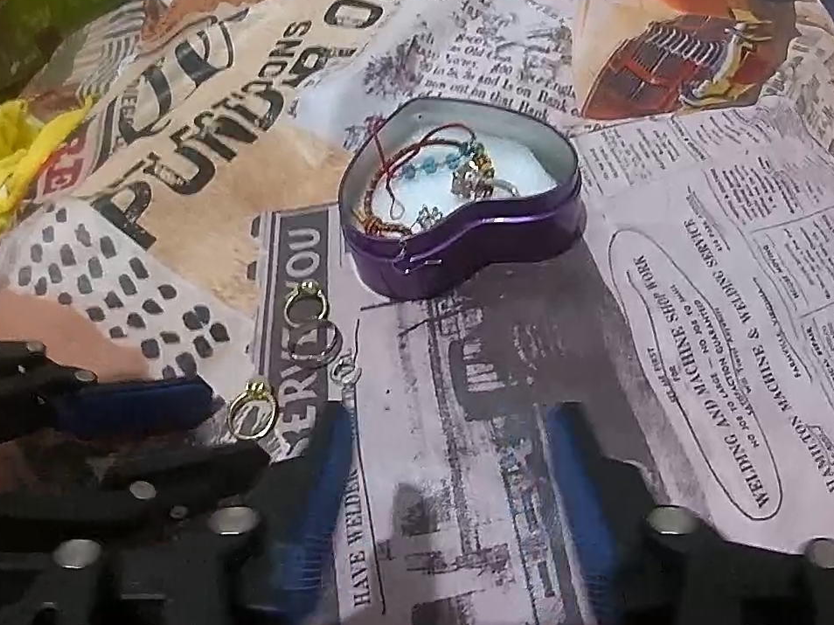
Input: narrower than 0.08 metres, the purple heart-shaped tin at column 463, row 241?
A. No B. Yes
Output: A
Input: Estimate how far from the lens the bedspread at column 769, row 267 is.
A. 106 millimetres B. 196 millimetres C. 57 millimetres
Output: B
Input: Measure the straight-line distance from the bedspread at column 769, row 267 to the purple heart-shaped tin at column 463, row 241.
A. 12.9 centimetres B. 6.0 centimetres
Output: A
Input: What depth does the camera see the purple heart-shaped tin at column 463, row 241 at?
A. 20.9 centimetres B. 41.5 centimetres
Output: A
